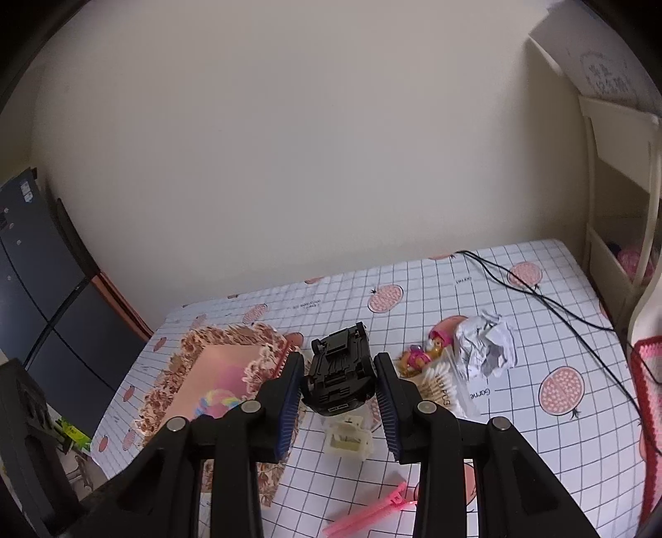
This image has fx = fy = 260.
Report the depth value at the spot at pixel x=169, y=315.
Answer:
Approx. 86.9 cm.
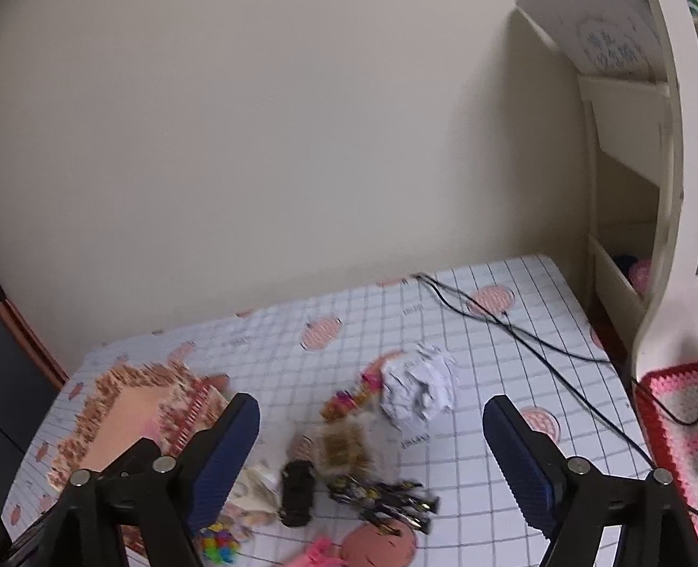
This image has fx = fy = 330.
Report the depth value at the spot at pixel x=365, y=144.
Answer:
Approx. 46.1 cm.
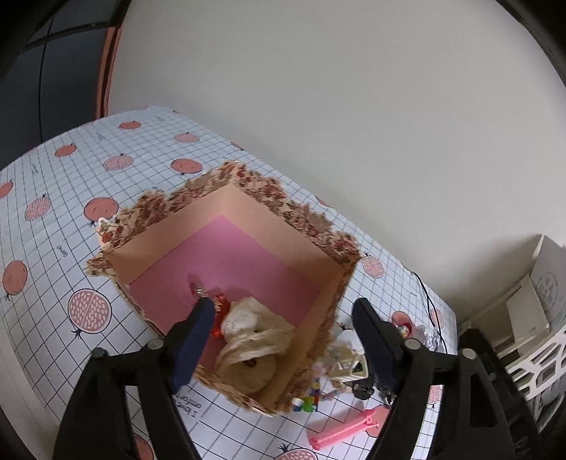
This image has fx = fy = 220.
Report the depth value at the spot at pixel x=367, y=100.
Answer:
Approx. 40.0 cm.
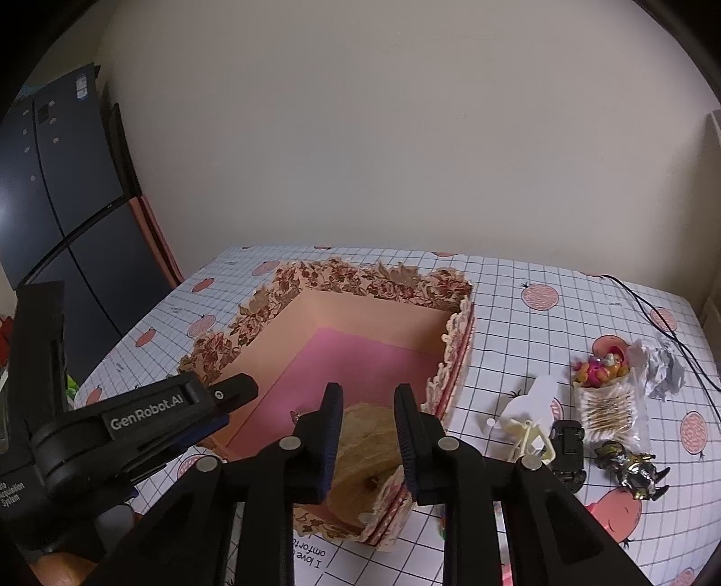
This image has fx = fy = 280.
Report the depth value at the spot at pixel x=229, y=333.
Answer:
Approx. 27.2 cm.
